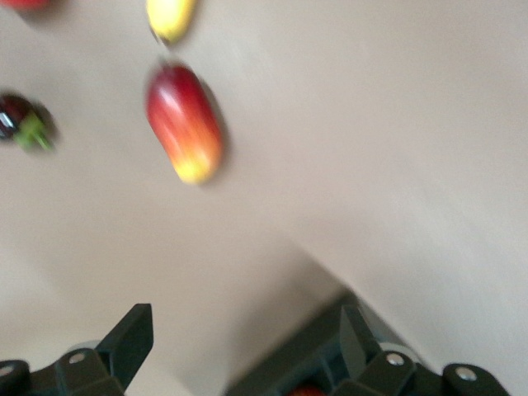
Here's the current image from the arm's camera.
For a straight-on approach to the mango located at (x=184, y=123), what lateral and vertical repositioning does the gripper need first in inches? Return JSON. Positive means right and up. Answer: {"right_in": -2.8, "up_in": 5.0}
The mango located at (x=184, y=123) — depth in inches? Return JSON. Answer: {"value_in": 12.4}
